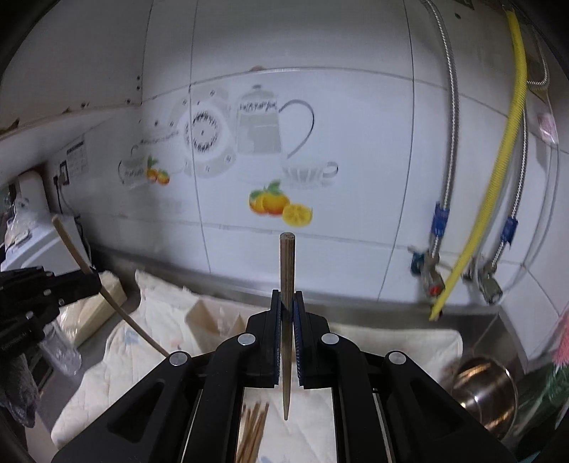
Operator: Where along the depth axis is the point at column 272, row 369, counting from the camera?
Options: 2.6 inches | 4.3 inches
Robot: 2.6 inches
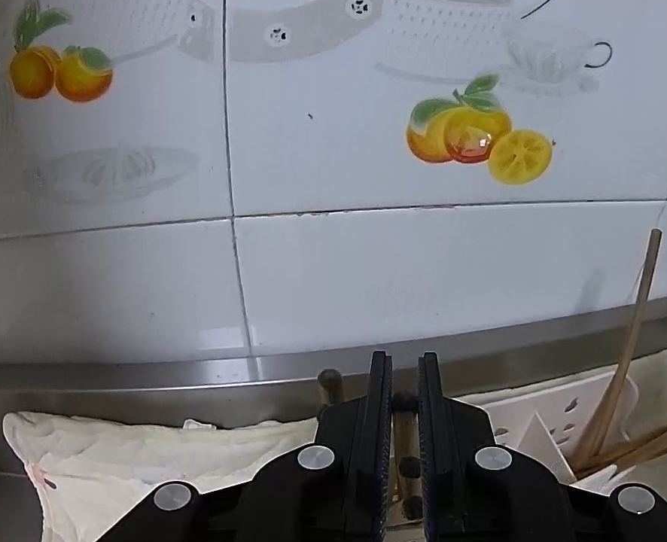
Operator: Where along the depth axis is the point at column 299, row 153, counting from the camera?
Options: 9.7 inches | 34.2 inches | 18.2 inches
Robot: 9.7 inches
